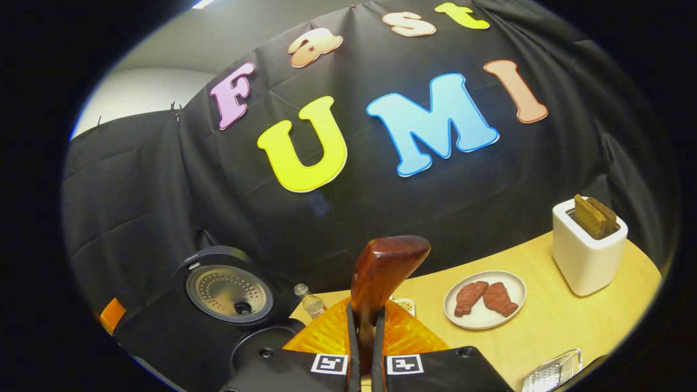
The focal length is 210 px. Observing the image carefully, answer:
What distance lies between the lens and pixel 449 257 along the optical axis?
59.4 cm

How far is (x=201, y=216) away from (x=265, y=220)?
0.426 m

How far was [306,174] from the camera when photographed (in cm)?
68.9

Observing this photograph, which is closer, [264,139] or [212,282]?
[212,282]

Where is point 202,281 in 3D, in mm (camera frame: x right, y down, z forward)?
(-296, 180, 304)

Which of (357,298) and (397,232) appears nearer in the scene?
(357,298)

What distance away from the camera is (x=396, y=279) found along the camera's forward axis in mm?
92

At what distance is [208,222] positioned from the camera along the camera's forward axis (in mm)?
835

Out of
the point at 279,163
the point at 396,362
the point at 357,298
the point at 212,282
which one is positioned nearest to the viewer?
the point at 396,362

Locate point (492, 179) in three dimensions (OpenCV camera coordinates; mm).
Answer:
(433, -64, 523)

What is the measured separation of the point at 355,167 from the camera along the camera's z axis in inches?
25.60

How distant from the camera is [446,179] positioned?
57.2cm

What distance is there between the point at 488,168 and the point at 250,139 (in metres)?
0.856

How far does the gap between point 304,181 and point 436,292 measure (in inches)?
22.13

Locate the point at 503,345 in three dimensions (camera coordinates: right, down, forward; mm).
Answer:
(274, 305, 197)

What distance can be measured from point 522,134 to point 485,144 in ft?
0.503

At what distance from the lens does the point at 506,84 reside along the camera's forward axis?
0.449m

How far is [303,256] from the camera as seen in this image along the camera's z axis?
74.7cm

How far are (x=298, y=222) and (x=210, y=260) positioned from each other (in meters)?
0.435

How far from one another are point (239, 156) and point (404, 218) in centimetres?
68.8

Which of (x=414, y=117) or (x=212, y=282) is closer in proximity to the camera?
(x=212, y=282)

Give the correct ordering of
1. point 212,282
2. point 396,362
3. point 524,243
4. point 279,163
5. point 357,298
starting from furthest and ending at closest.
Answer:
point 279,163, point 524,243, point 212,282, point 357,298, point 396,362

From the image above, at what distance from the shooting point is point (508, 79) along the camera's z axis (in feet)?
1.442
